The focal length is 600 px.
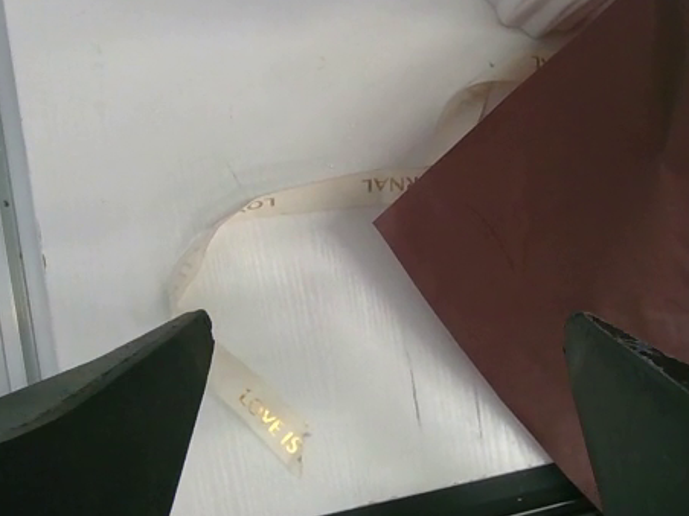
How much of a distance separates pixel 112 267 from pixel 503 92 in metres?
0.265

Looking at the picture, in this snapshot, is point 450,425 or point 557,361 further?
point 450,425

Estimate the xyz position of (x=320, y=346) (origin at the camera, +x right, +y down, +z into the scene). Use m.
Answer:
(-0.014, 0.055, 0.373)

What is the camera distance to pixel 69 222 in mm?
359

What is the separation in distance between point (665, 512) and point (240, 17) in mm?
354

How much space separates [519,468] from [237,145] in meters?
0.276

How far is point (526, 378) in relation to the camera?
34.9cm

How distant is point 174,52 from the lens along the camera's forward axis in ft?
1.198

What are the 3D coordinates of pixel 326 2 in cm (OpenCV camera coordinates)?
(-1.1, -16.0, 37.4)

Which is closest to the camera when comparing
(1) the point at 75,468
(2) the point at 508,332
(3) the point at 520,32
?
(1) the point at 75,468

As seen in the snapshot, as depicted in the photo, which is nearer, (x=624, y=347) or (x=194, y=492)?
(x=624, y=347)

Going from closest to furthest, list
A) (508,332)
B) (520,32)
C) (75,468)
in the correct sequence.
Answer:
(75,468) < (508,332) < (520,32)

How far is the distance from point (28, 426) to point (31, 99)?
1.080ft

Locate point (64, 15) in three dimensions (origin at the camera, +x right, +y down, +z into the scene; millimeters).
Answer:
(-162, -141, 359)

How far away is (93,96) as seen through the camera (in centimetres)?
36.0

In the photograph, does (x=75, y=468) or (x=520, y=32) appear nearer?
(x=75, y=468)

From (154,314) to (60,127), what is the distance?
4.78 inches

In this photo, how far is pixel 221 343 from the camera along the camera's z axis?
14.43 inches

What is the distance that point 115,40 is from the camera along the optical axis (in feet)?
1.187

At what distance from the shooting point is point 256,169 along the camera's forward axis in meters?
0.370

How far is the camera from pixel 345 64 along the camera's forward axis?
1.233 feet

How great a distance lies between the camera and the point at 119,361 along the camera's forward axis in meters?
0.111
